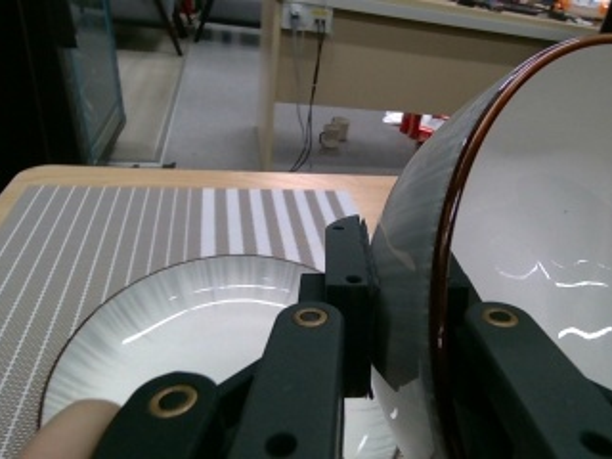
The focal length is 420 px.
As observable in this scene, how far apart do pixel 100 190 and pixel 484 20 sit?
5.069 ft

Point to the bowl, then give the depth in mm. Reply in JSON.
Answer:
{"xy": [595, 211], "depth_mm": 113}

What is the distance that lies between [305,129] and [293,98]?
0.67 metres

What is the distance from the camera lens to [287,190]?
436 millimetres

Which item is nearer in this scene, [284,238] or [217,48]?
[284,238]

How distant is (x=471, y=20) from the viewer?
4.783 feet

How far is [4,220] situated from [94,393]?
0.668ft

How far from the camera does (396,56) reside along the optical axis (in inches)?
59.75

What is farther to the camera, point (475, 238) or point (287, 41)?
point (287, 41)

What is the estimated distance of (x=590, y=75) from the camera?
0.307 ft

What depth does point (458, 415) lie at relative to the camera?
0.209ft

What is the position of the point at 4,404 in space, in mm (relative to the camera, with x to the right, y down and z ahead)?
(-157, 92, 229)

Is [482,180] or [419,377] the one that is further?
[482,180]

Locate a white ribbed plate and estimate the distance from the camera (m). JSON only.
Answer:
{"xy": [176, 320], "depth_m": 0.275}

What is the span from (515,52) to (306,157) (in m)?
0.99

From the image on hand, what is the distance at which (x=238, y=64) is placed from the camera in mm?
3066

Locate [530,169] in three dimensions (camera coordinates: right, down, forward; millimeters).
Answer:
(64, -17, 112)

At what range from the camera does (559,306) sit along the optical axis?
122mm

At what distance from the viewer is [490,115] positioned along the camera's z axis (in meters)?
0.07
